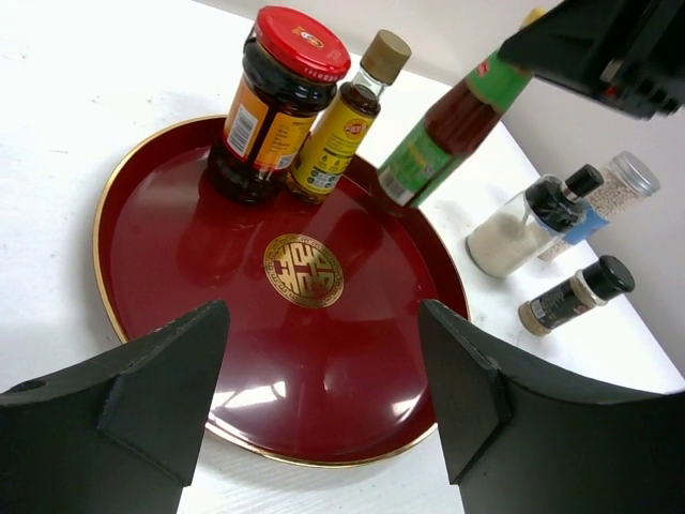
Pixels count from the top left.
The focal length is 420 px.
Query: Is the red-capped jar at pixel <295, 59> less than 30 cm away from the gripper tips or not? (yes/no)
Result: yes
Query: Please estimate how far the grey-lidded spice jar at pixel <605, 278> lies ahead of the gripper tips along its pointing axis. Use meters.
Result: 0.150 m
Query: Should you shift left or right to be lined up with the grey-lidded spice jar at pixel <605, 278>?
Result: right
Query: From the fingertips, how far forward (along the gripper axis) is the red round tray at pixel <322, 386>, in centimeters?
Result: 3.5 cm
